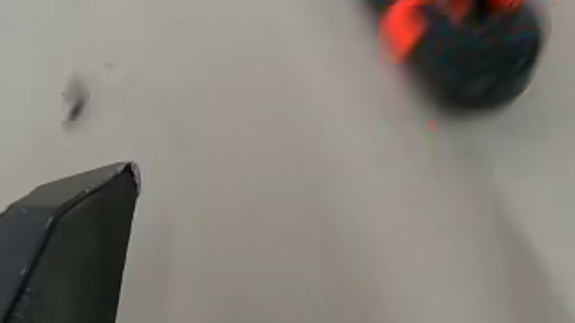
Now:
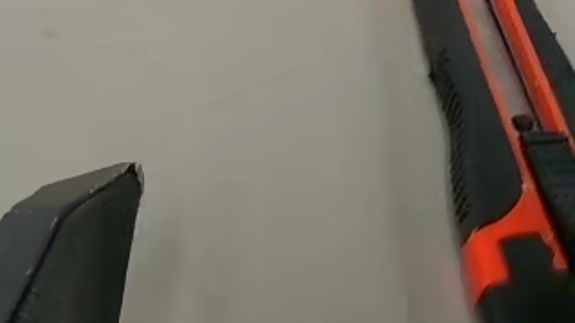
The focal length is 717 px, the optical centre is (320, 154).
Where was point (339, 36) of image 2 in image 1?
out of view
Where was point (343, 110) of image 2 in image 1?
out of view
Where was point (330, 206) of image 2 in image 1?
[259, 38]
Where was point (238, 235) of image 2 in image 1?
[185, 82]
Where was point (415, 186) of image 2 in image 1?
[329, 3]
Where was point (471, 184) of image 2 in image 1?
out of view
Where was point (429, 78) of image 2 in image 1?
out of view
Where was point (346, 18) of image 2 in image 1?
out of view
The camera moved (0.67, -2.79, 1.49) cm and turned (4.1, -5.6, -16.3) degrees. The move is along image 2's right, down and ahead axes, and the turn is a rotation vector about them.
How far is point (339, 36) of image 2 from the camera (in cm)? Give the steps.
Match in image 1: out of view, so can't triangulate
Depth by eye ≈ 19.3 cm
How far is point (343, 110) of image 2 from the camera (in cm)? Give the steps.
Match in image 1: out of view, so can't triangulate
Depth by eye ≈ 17.6 cm
